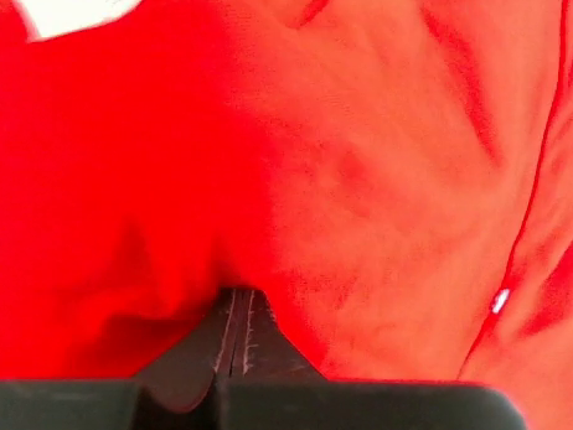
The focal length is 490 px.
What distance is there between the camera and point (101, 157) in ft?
0.389

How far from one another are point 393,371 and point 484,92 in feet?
0.315

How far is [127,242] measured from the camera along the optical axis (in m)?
0.124

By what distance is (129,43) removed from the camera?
115 millimetres

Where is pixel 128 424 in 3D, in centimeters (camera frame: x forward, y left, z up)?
(3.6, 1.2, -1.6)

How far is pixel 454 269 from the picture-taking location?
0.166 metres

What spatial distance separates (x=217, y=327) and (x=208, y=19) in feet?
0.239

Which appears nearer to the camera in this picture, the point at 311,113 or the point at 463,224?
the point at 311,113

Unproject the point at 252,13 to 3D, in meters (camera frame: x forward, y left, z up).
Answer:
(0.122, 0.009, 0.050)

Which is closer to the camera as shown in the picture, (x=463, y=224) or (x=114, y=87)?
(x=114, y=87)

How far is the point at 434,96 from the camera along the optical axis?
14.5 cm

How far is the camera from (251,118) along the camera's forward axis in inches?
4.99

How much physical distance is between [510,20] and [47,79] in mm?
126

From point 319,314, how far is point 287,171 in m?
0.046

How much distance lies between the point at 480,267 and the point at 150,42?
0.129 metres

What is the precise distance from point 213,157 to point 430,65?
68 mm

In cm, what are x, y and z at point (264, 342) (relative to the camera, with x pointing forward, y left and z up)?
(9.7, 0.4, -2.6)

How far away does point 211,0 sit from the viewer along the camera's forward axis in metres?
0.118

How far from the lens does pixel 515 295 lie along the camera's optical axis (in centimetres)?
18.4

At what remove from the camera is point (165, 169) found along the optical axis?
12.4 cm
